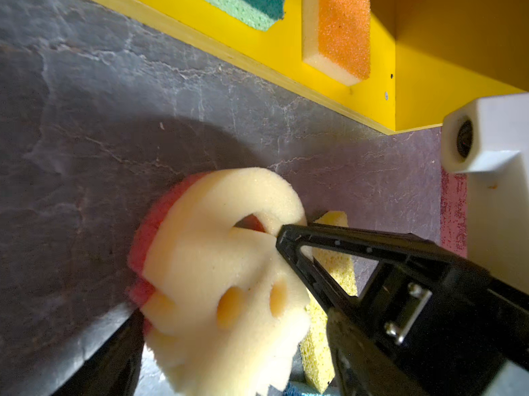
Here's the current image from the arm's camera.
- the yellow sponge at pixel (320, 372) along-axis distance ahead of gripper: 4.2 centimetres.
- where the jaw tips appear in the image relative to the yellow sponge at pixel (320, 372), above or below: Above.
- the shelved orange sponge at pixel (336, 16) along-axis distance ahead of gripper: 14.2 centimetres.
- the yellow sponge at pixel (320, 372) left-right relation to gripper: Right.
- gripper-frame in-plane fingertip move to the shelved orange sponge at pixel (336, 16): 7.7 centimetres to the right and 12.1 centimetres up.
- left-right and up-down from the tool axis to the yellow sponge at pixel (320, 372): 7.0 centimetres to the right and 11.8 centimetres down.
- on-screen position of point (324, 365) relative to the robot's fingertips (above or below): Below.
